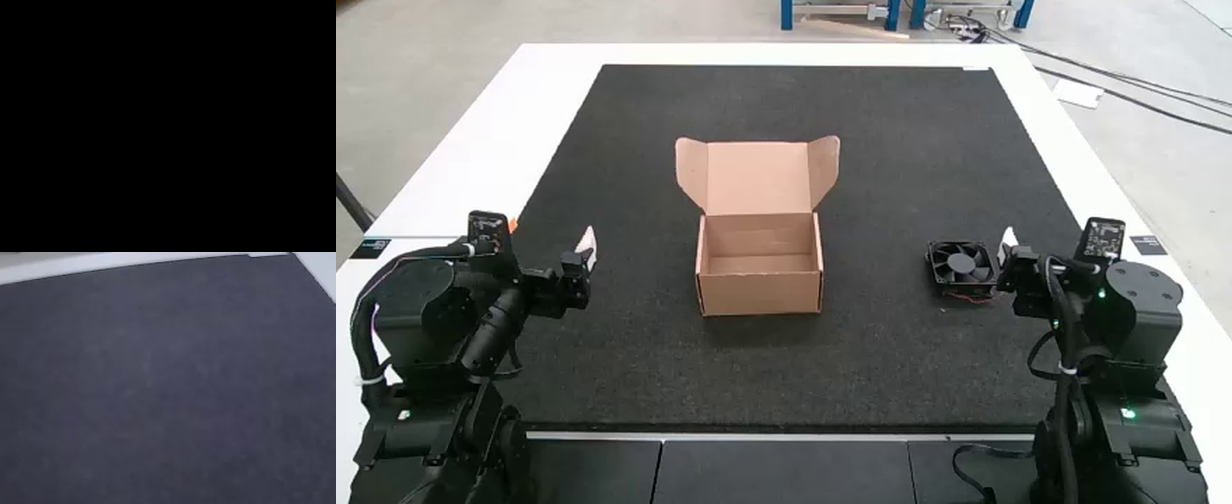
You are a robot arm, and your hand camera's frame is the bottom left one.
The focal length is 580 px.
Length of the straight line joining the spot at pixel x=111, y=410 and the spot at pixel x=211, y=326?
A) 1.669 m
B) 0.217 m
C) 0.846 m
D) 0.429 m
B) 0.217 m
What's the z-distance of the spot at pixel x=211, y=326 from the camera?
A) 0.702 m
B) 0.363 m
A) 0.702 m
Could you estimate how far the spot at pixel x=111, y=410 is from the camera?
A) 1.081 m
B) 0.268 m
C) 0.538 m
C) 0.538 m
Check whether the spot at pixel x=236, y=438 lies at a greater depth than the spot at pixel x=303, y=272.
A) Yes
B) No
B) No
